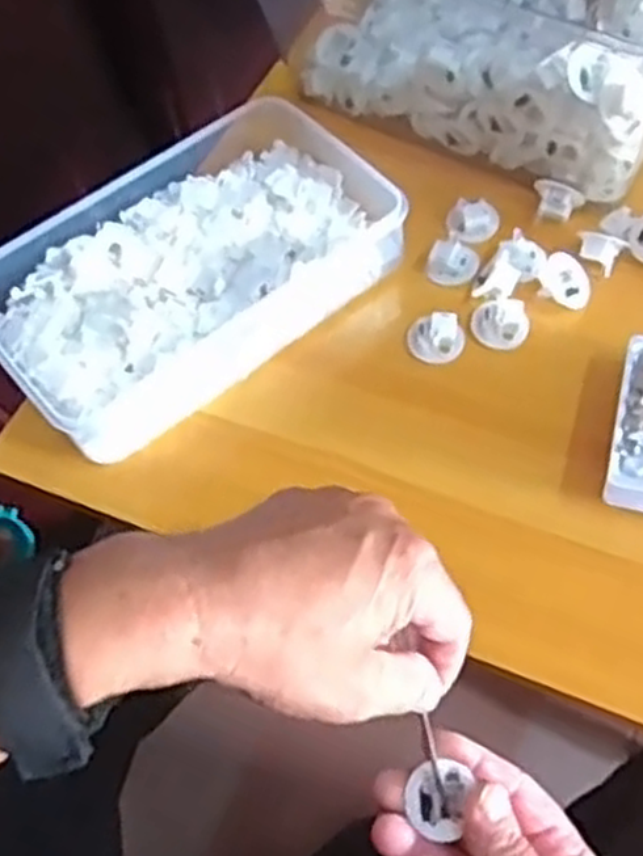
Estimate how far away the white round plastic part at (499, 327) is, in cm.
58.2
